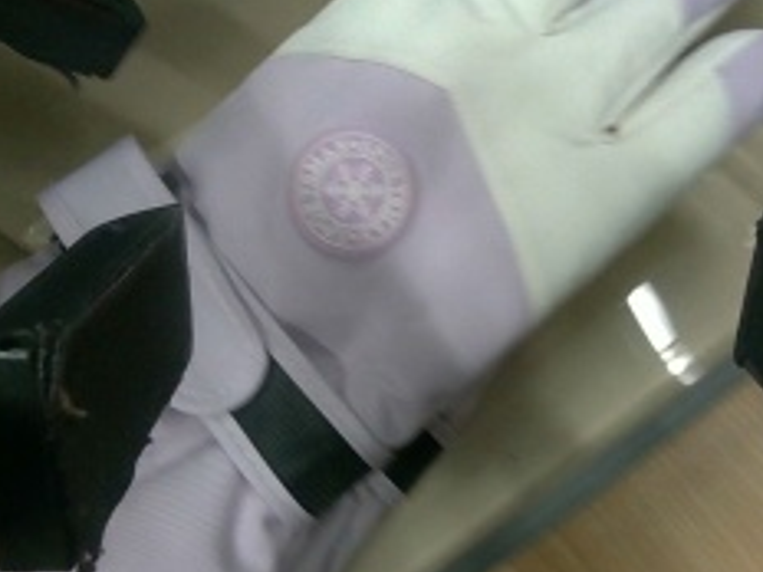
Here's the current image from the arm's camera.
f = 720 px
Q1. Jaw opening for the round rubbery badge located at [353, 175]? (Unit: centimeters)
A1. around 2.7 cm

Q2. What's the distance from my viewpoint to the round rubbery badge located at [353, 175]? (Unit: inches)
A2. around 6.5 in

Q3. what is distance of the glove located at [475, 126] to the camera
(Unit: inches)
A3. around 6.7 in

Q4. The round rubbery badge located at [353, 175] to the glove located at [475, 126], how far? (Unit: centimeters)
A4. around 3.1 cm

